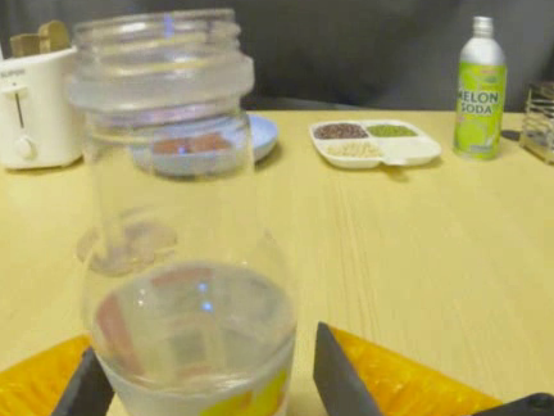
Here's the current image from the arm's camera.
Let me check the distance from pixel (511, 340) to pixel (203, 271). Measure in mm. 216 mm
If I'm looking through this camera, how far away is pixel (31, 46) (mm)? 475 mm
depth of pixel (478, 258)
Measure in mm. 295 mm
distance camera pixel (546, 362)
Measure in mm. 195 mm
